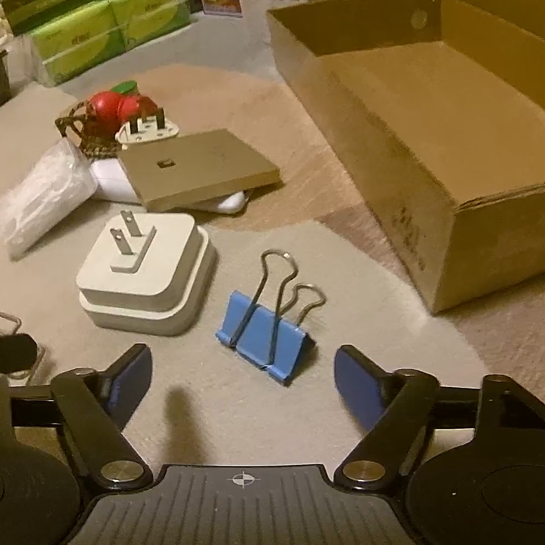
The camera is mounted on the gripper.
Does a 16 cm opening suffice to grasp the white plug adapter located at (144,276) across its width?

yes

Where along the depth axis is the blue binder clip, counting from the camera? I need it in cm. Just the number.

17.9

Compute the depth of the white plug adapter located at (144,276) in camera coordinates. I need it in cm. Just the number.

19.5

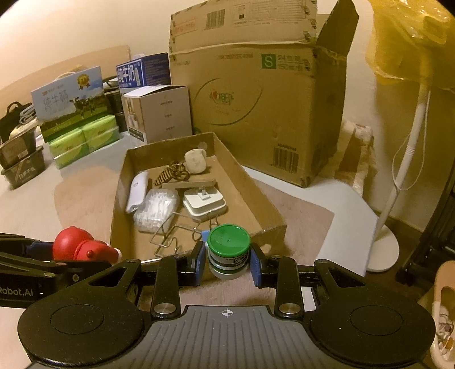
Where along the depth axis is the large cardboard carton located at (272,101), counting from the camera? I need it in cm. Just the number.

35.7

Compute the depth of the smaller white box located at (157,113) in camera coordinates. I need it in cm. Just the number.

45.3

